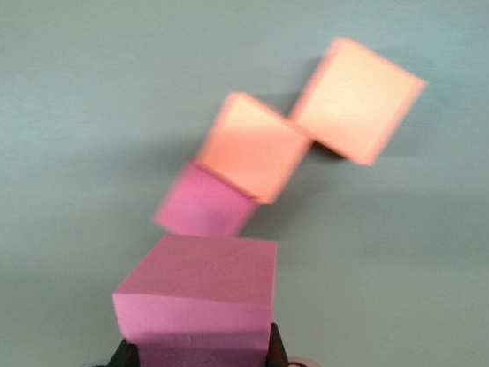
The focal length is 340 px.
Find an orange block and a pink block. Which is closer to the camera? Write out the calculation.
Orange block: pixel (357, 97), depth ≈ 22.4 cm
Pink block: pixel (194, 305), depth ≈ 12.2 cm
Depths: 12.2 < 22.4
Closer: pink block
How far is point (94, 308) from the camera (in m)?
0.40
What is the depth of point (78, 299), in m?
0.40
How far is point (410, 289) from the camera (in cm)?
30.9
